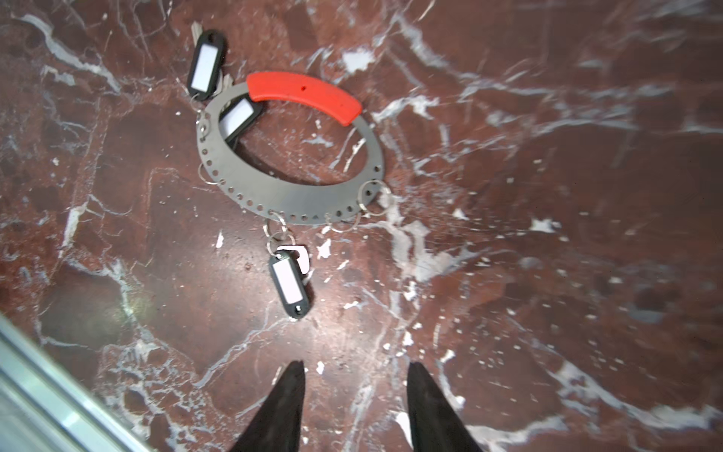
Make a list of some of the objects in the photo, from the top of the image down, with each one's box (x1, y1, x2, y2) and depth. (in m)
- black key tag: [187, 30, 226, 101], 0.186 m
- gray key ring holder: [196, 82, 384, 225], 0.180 m
- black key tag: [219, 95, 263, 149], 0.183 m
- silver key: [277, 245, 310, 275], 0.186 m
- black key tag: [269, 250, 310, 319], 0.184 m

